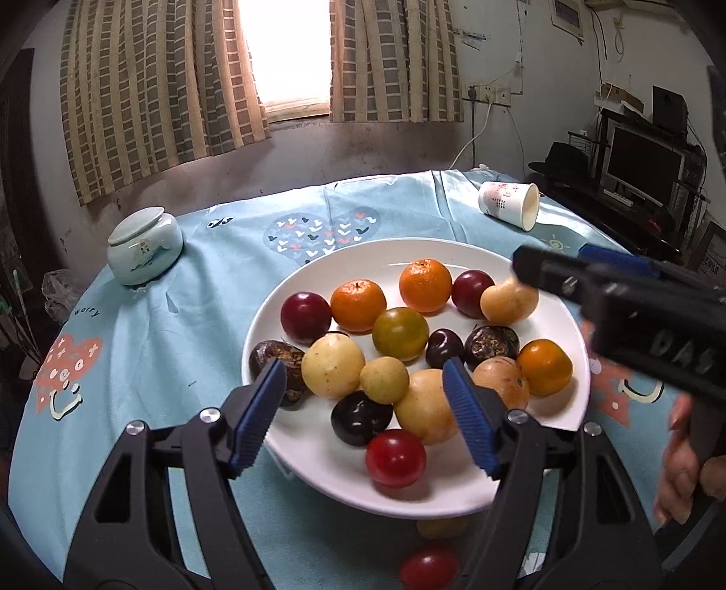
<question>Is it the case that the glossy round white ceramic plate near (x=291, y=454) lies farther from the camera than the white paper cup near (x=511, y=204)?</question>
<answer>no</answer>
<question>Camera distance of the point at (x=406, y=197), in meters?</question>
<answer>about 0.458 m</answer>
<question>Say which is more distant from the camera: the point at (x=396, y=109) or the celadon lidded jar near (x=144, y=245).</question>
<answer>the point at (x=396, y=109)</answer>
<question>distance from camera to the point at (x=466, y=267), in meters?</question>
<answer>about 0.272 m</answer>
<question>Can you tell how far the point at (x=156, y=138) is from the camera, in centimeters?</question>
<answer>about 62.2 cm</answer>
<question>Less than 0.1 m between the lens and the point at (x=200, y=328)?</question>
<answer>no</answer>
